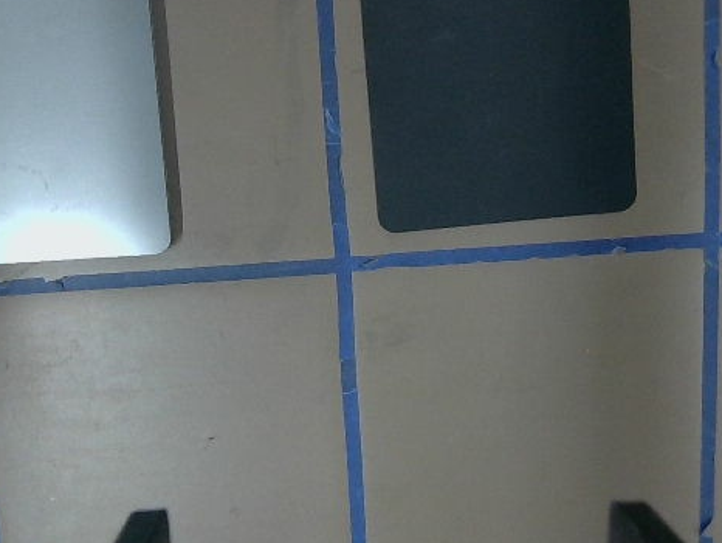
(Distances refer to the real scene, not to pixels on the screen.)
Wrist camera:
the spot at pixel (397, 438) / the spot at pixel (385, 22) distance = 26.6 cm
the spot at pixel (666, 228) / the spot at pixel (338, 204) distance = 21.1 cm
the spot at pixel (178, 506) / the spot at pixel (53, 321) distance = 14.8 cm
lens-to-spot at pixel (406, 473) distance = 48.6 cm
